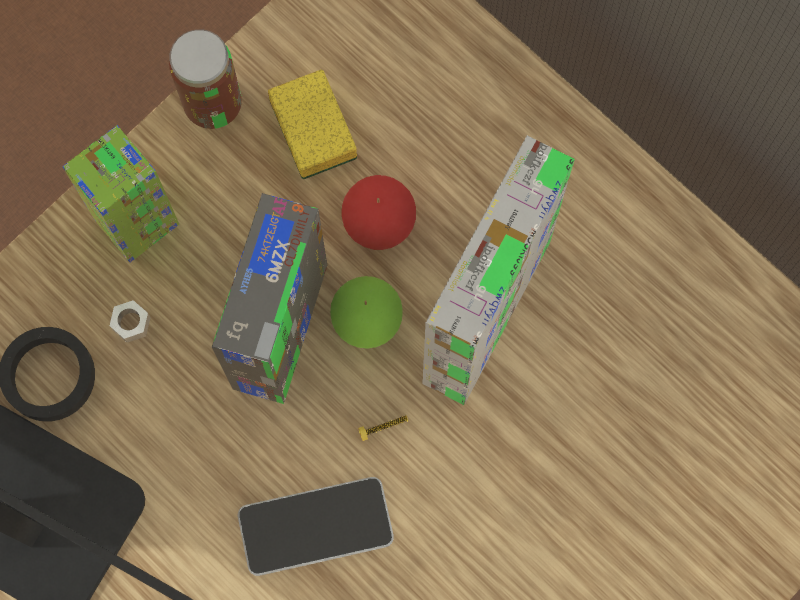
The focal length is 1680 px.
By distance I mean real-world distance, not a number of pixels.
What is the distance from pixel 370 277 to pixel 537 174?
28.8cm

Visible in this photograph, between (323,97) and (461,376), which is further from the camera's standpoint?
(323,97)

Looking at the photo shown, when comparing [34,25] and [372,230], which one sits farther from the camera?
[34,25]

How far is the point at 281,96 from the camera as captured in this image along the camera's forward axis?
190.2 centimetres

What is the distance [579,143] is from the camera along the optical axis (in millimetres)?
1924

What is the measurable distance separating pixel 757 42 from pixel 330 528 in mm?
683

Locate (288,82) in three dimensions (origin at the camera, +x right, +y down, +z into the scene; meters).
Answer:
(-0.127, -0.248, 1.907)

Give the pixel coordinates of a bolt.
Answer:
[380, 427]

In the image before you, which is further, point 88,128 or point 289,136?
point 88,128

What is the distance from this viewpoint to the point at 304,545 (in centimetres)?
180.1

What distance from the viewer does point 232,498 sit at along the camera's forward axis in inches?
71.76

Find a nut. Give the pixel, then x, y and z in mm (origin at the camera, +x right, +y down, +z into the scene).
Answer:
(121, 313), at (-309, 15, 1860)

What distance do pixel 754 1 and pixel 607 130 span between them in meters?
0.297

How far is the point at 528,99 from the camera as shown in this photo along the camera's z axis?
1938mm

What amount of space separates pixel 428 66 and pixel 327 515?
53.5 centimetres

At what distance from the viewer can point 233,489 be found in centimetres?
182.5

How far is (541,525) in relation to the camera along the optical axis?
181.4 centimetres

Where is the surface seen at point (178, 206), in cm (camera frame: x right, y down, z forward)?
(-25.2, -10.6, 190.6)

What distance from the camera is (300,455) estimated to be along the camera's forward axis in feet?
6.018
